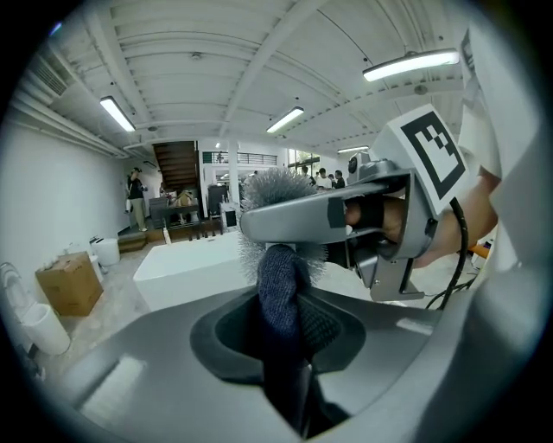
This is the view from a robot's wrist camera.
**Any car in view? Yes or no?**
no

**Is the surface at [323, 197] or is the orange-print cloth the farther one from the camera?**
not found

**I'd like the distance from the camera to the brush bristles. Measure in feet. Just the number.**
0.4

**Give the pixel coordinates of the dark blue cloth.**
[281, 298]

